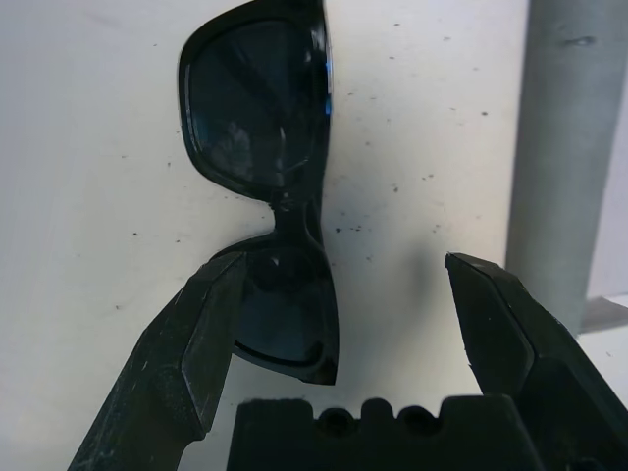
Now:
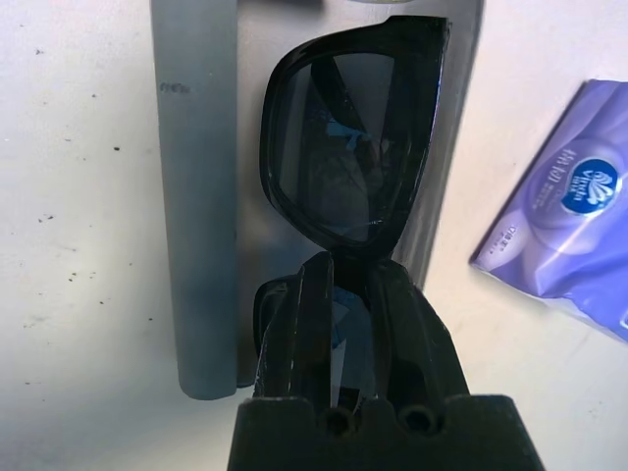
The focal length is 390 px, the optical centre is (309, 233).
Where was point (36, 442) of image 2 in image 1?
[391, 374]
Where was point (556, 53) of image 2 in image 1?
out of view
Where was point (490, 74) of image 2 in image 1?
out of view
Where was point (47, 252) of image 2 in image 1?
[433, 206]
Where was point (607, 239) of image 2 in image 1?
out of view
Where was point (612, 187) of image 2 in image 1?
out of view
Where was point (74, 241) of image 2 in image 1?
[451, 197]
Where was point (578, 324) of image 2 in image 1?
out of view
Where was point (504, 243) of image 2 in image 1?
out of view
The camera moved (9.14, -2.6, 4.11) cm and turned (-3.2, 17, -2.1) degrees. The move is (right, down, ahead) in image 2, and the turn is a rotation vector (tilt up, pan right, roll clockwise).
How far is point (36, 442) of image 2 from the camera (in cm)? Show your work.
In image 1: (391, 374)
Lens distortion: small
With the camera's turn undone = (391, 374) rotated by (3.2, -17, 2.1) degrees = (269, 348)
Shift in x = 269 − 36 = 233 px
Pixels from centre = 269 − 309 = -40 px
Depth = (focal length × move right − pixels from centre × move ahead) / shift = (390 × 9.14 − (-40) × 4.11) / 233 = (3564.6 − (-164.4)) / 233 = 3729 / 233 = 16.0 cm
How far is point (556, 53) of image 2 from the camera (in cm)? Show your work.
In image 1: out of view, so can't triangulate
Depth by eye ≈ 19.1 cm
